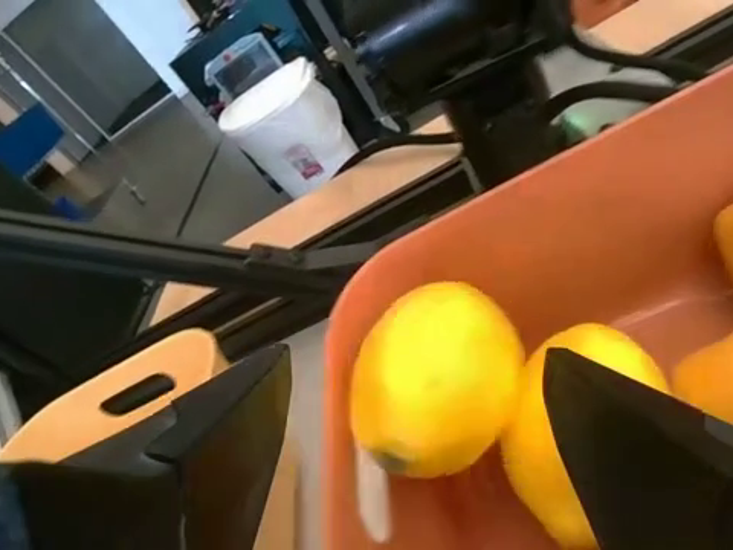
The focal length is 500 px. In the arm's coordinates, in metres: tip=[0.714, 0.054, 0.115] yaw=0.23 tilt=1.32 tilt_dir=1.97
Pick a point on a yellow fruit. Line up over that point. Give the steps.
Yellow fruit: at (434, 382)
Going straight down, the gripper lands at: (521, 474)
Offset right in the picture: about -0.009 m
Offset up in the picture: about 0.018 m
Picture right, in the arm's axes = (cos(yaw), sin(yaw)) = (cos(0.23), sin(0.23)) = (0.974, 0.228)
Picture up, in the arm's axes = (-sin(yaw), cos(yaw)) = (-0.228, 0.974)
Move = offset right * picture right + offset up * picture up = -0.009 * (0.974, 0.228) + 0.018 * (-0.228, 0.974) = (-0.013, 0.015) m
Goal = tip + move = (0.714, 0.054) + (-0.013, 0.015) = (0.701, 0.069) m
Length of the move = sqrt((-0.013)^2 + 0.015^2) = 0.01985 m
Lined up to begin with (within 0.02 m)? 0.01985 < 0.02, so yes
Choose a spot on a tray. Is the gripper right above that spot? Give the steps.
Tray: at (526, 199)
Going straight down, the gripper lands at: (521, 474)
Offset right in the picture: about 0.034 m
Offset up in the picture: about 0.079 m
Picture right, in the arm's axes = (cos(yaw), sin(yaw)) = (cos(0.23), sin(0.23)) = (0.974, 0.228)
Picture up, in the arm's axes = (-sin(yaw), cos(yaw)) = (-0.228, 0.974)
Move = offset right * picture right + offset up * picture up = 0.034 * (0.974, 0.228) + 0.079 * (-0.228, 0.974) = (0.015, 0.085) m
Goal = tip + move = (0.714, 0.054) + (0.015, 0.085) = (0.729, 0.139) m
Length of the move = sqrt(0.015^2 + 0.085^2) = 0.086 m
Lined up (within 0.02 m)? 0.086 >= 0.02, so no
